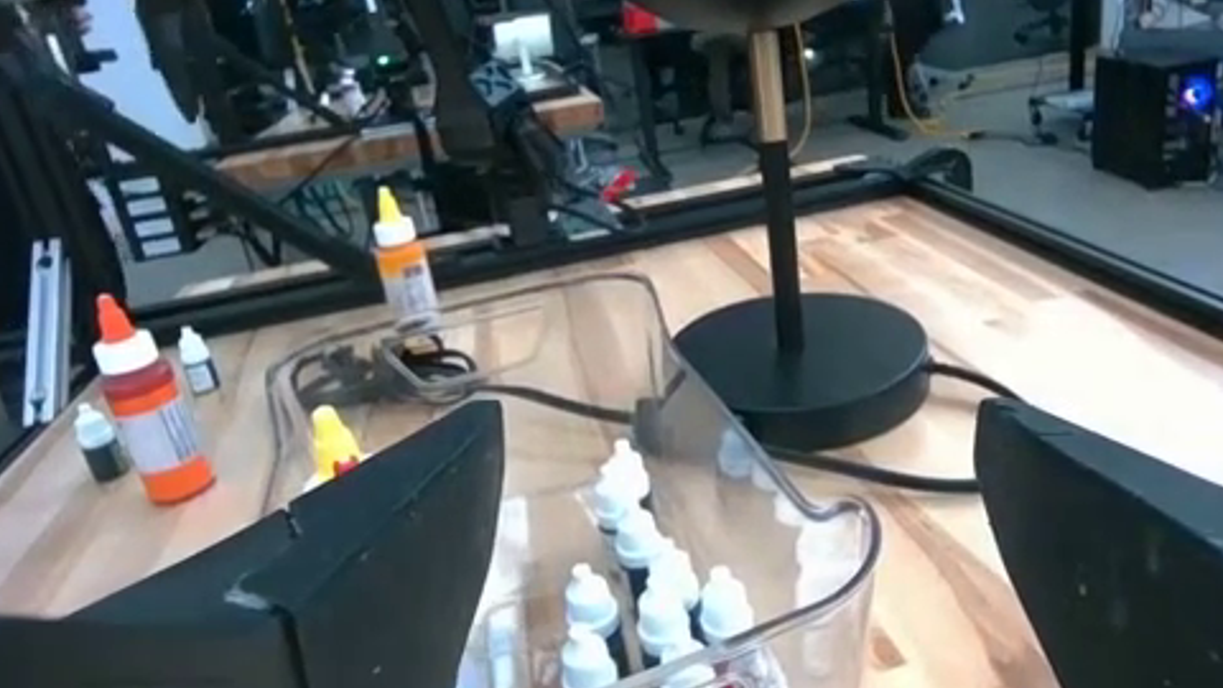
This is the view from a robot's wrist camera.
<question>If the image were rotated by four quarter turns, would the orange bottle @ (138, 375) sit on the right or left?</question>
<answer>Left.</answer>
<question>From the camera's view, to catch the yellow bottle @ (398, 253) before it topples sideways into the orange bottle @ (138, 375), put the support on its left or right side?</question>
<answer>Left.</answer>
